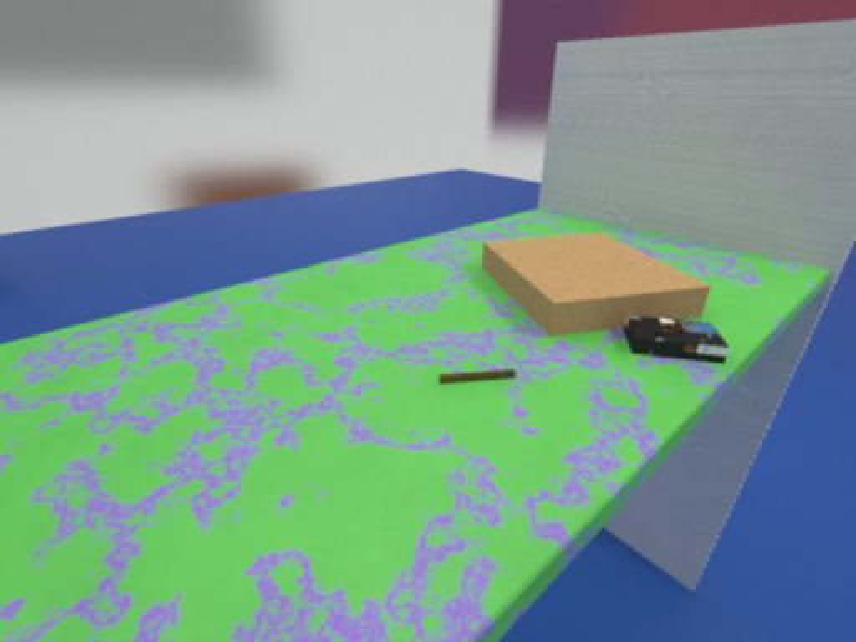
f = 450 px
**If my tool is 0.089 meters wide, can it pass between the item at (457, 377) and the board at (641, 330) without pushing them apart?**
Yes

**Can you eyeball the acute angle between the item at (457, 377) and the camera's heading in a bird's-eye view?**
82°

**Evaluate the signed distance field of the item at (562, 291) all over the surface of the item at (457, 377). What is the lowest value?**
0.089 meters

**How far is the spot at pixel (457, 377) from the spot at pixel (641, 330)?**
0.205 meters

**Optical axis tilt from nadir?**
62°

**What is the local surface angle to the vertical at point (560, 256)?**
90°

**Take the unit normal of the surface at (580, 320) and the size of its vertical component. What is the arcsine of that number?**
0°

